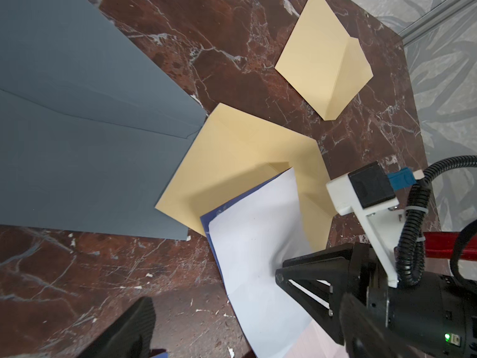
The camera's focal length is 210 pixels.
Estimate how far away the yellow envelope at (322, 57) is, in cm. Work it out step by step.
True size: about 14.2 cm
Endpoints: (294, 27), (356, 93)
Size in pixels = sqrt((356 - 294)^2 + (93 - 27)^2) = 91 px
Distance from the camera = focal length * true size / size in pixels = 210 * 14.2 / 91 = 32.8 cm
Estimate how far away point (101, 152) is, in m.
0.174
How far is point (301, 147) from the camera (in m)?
0.298
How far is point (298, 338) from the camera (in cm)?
24.8
